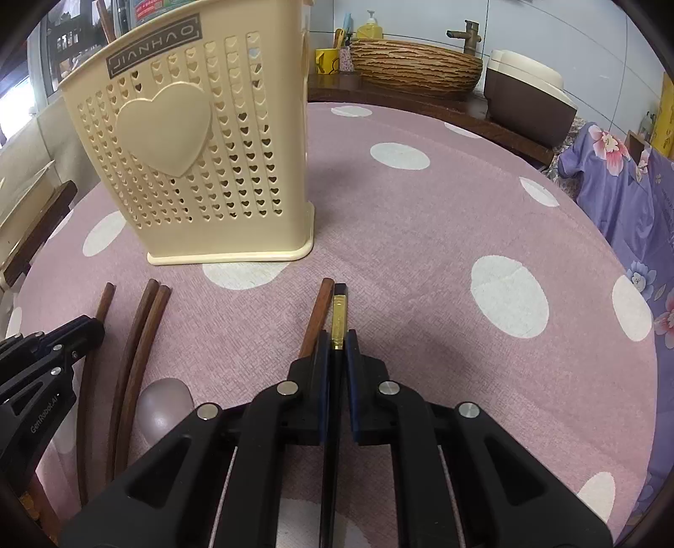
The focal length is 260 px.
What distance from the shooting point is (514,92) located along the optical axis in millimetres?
329

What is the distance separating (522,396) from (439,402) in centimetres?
5.3

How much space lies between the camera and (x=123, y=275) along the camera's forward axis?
157mm

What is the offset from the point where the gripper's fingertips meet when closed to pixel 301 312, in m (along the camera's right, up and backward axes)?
(-0.020, 0.015, -0.012)

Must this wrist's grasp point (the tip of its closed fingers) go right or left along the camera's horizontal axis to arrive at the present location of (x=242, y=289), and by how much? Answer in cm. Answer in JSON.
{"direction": "left", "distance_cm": 5.8}

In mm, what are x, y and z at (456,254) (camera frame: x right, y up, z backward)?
(86, 13, -170)

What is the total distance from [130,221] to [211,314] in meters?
0.088

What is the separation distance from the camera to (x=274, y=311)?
14.2 cm

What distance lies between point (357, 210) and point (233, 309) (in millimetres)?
118

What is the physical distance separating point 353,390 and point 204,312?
105 mm

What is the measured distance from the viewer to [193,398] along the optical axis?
10.7cm

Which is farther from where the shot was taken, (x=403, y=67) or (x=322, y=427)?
(x=403, y=67)

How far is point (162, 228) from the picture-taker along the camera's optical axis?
14.0 cm

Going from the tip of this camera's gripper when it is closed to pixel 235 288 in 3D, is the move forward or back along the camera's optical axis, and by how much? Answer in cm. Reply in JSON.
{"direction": "forward", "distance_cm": 2.2}

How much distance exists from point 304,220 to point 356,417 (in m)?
0.116

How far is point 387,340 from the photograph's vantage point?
0.427 feet

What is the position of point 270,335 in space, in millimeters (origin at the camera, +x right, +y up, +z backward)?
(-35, -33, -132)

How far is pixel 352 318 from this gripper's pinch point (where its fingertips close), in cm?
1.7

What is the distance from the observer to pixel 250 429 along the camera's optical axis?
57mm

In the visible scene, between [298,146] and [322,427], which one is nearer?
[322,427]

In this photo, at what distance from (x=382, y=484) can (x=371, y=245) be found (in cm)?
14.3

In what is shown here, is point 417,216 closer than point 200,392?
No

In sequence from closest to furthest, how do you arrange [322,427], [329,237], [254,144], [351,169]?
[322,427] → [254,144] → [329,237] → [351,169]

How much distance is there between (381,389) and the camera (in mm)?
74

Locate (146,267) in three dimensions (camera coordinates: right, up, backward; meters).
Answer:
(-0.147, 0.004, -0.162)

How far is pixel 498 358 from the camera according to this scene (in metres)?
0.120

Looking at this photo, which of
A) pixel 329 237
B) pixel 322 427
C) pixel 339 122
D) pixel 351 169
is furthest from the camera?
pixel 339 122
